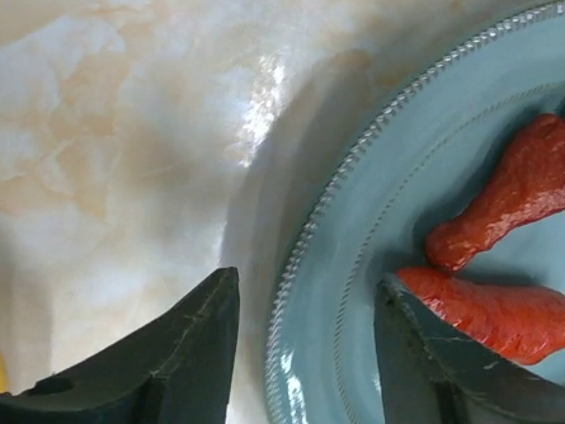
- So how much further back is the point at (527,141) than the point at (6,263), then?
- ~30 millimetres
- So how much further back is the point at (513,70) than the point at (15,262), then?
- ~23 millimetres
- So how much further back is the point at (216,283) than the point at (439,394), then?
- ~57 millimetres
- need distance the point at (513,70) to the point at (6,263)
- ~160 millimetres
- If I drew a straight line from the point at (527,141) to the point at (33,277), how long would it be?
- ~156 millimetres
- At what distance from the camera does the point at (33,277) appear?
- ~152 millimetres
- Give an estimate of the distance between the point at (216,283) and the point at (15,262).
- ~58 millimetres
